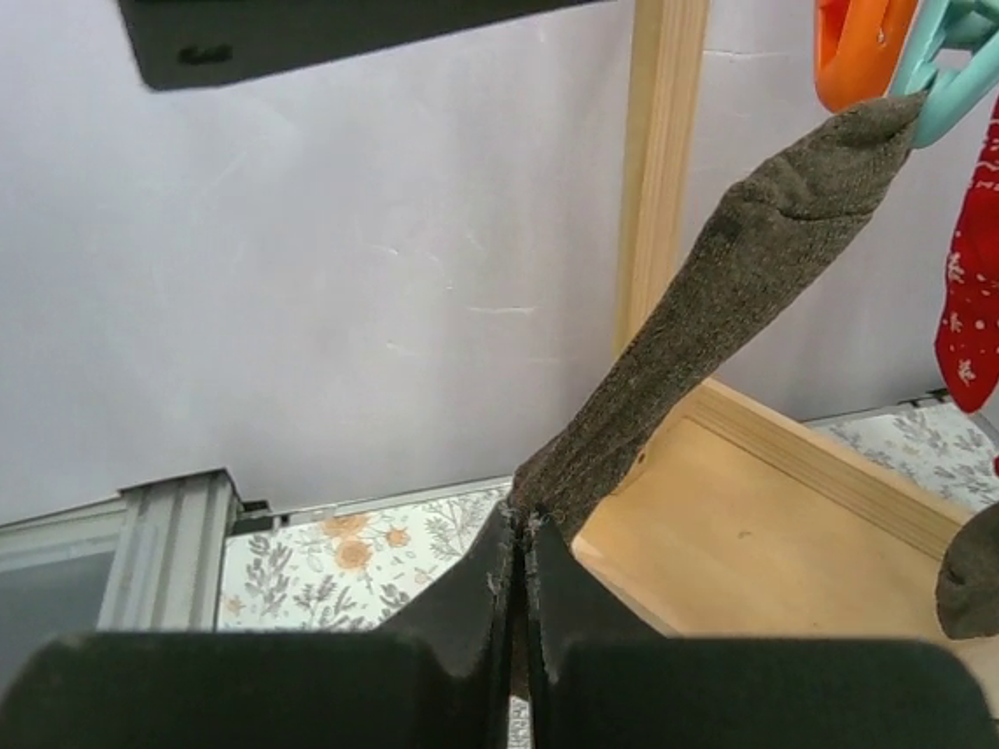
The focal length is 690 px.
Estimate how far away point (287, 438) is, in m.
0.61
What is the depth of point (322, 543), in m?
0.58
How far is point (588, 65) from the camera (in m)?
0.46
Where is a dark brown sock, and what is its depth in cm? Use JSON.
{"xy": [781, 223], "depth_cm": 12.7}
